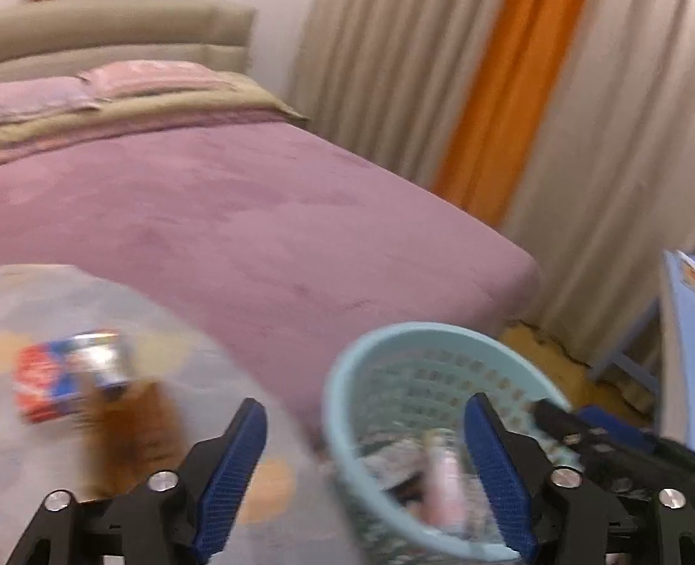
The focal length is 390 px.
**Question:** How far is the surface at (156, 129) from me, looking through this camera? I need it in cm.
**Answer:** 136cm

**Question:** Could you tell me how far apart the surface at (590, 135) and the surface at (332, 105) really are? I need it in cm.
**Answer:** 154cm

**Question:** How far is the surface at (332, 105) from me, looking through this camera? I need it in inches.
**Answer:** 89in

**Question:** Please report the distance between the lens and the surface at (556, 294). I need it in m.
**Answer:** 1.65m

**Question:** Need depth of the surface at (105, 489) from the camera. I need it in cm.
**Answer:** 17cm

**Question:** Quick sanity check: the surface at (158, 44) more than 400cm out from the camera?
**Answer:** no

